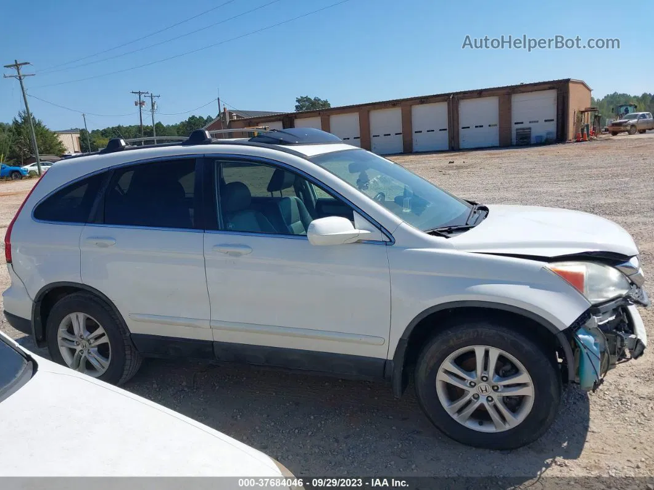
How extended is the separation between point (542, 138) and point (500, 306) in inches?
1569

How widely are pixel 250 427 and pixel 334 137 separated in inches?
93.0

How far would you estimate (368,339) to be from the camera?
341 centimetres

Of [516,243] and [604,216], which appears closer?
[516,243]

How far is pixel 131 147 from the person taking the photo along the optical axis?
4.45 metres

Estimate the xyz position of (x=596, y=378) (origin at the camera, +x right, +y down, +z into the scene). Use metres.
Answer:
(1.53, 0.76, 3.06)

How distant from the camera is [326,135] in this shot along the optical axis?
177 inches

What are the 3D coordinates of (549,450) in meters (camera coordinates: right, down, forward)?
(1.35, 1.25, 3.27)

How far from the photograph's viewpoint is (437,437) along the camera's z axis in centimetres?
350

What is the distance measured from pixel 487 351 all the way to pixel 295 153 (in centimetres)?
180

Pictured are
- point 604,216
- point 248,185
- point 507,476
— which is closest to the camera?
point 507,476

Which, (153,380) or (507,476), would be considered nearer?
(507,476)

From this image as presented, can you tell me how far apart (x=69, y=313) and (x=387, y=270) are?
2587 millimetres

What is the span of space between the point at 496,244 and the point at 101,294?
288cm

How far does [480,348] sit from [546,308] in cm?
45

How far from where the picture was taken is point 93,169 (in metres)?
4.26

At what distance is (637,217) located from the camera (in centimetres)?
953

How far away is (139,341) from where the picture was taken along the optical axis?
161 inches

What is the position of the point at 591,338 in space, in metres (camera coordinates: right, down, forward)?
(1.48, 0.53, 3.04)

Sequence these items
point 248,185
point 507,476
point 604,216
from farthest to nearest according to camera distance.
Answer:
1. point 604,216
2. point 248,185
3. point 507,476

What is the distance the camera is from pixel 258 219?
3787mm

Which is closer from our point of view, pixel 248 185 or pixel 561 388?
pixel 561 388

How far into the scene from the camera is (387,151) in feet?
147
